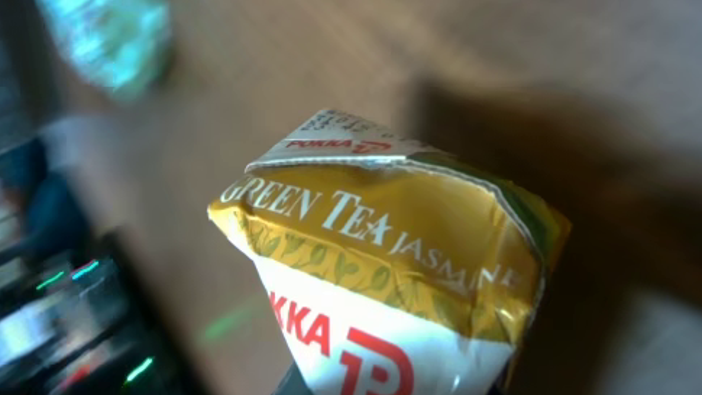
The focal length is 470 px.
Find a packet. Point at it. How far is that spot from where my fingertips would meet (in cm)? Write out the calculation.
Where the fingertips would meet: pixel (385, 332), depth ≈ 9.5 cm
Packet: pixel (401, 248), depth ≈ 6.5 cm
Forward = object depth − fingertip depth = 6.5 − 9.5 = -3.0 cm
Right of the fingertips ≈ 0.2 cm
Down from the fingertips ≈ -2.3 cm
Straight-line distance = √(forward² + right² + down²) = √((-3.0)² + 0.2² + (-2.3)²) = 3.8 cm
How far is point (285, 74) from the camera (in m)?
0.157
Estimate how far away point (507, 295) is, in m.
0.060
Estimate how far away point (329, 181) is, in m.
0.077
